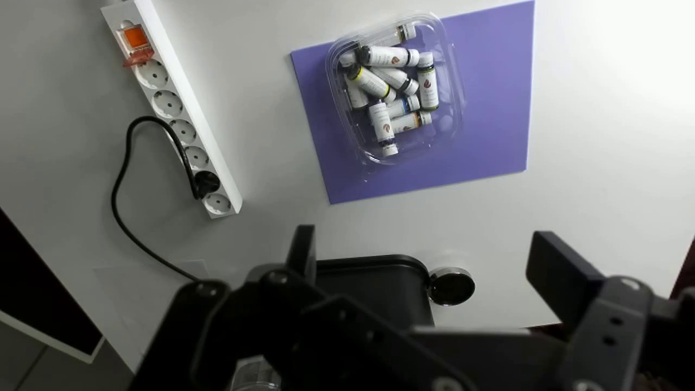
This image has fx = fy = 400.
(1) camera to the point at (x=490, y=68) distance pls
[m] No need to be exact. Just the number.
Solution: 0.56
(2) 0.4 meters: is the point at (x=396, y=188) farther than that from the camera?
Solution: yes
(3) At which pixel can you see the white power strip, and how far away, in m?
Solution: (x=178, y=108), 0.55 meters
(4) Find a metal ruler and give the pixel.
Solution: not in this picture
